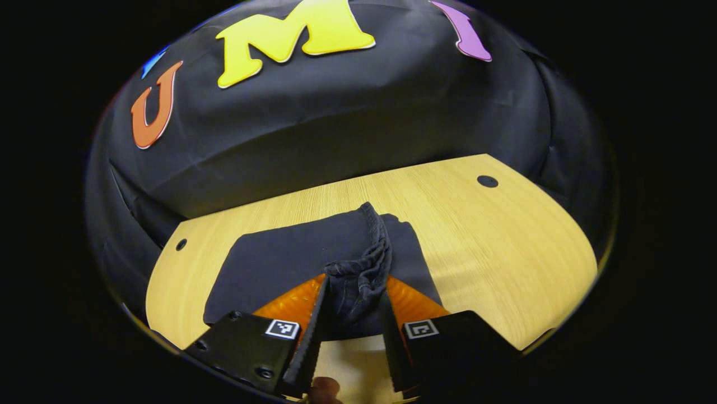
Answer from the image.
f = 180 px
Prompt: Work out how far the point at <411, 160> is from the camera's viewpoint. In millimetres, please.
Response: I'd say 395 mm.

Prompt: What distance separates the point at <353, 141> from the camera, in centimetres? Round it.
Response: Somewhere near 34 cm.

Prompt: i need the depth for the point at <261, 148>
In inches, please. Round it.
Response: Depth: 12 in.

